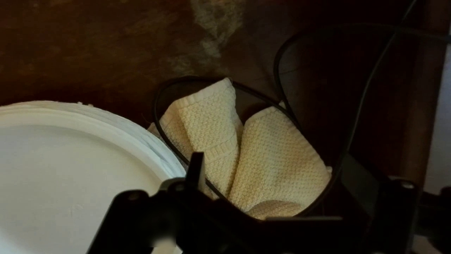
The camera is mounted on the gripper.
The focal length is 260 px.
> Edge to edge, how wide is the cream knitted towel at (266,171)?
approximately 11.2 cm
> Estimate the physical length of the cream knitted towel at (266,171) from the picture.
approximately 17.0 cm
